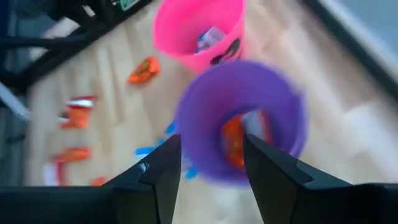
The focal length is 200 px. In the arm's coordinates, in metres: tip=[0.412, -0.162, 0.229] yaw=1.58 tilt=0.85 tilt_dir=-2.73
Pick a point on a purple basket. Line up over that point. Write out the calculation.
Purple basket: at (241, 125)
Spot straight below the gripper: (265, 178)
Gap right in the picture: about -0.022 m
Gap up in the picture: about 0.079 m
Picture right, in the arm's axes = (cos(yaw), sin(yaw)) = (cos(1.58), sin(1.58)) = (-0.009, 1.000)
Picture up, in the arm's axes = (-sin(yaw), cos(yaw)) = (-1.000, -0.009)
Move = gap right * picture right + gap up * picture up = -0.022 * (-0.009, 1.000) + 0.079 * (-1.000, -0.009) = (-0.079, -0.023) m
New position = tip + move = (0.412, -0.162) + (-0.079, -0.023) = (0.333, -0.185) m
Distance to move = sqrt((-0.079)^2 + (-0.023)^2) = 0.082 m
Lined up before moving (within 0.02 m)? 0.082 >= 0.02, so no
